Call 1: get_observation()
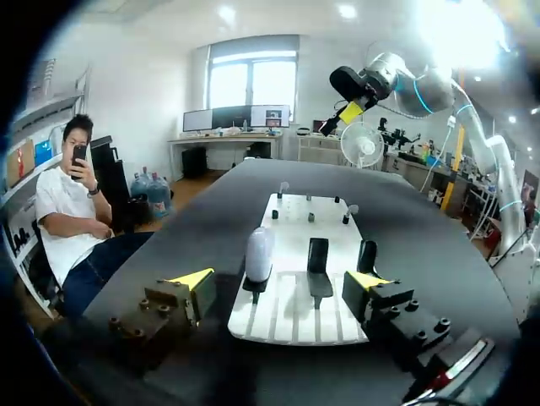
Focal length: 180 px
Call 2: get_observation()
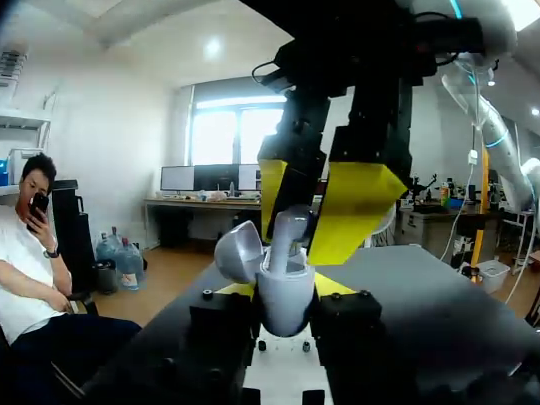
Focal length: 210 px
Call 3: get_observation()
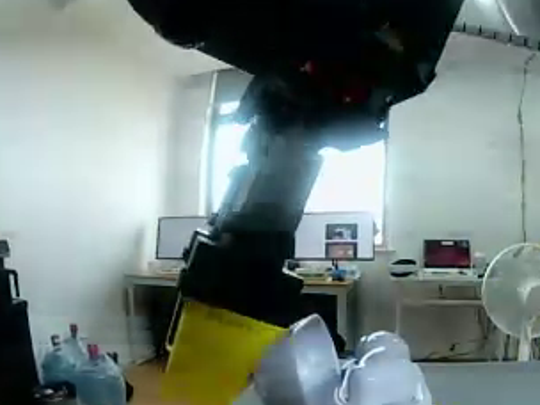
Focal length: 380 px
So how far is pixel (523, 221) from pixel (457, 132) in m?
0.860
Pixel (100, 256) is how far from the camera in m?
2.525
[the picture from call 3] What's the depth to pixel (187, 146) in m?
3.433
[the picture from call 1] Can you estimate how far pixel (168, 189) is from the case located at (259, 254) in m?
1.928
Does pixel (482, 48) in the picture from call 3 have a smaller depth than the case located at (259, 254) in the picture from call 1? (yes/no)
No.
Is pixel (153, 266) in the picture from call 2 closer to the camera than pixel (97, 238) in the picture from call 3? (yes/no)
Yes.
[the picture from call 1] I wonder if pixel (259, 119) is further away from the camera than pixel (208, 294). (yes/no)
Yes.
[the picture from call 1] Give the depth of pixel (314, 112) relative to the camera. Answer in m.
2.454
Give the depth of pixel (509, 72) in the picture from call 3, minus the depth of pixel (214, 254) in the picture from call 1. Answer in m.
2.253
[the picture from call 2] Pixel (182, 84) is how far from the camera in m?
2.773
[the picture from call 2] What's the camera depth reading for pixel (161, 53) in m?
1.832
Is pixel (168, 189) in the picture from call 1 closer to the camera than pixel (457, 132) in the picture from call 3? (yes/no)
Yes.
